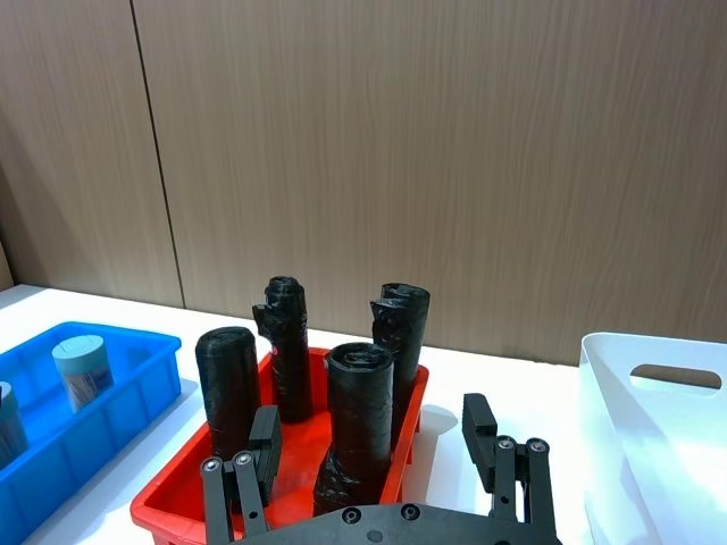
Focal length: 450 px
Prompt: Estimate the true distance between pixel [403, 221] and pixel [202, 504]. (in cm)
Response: ~39 cm

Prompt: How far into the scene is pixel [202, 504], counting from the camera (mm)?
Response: I'd estimate 375 mm.

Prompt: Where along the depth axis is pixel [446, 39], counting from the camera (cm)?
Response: It's 50 cm away.

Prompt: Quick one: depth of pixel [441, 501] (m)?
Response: Somewhere near 0.40 m.

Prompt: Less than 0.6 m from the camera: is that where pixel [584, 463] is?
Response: Yes

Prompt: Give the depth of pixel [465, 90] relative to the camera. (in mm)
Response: 516 mm.

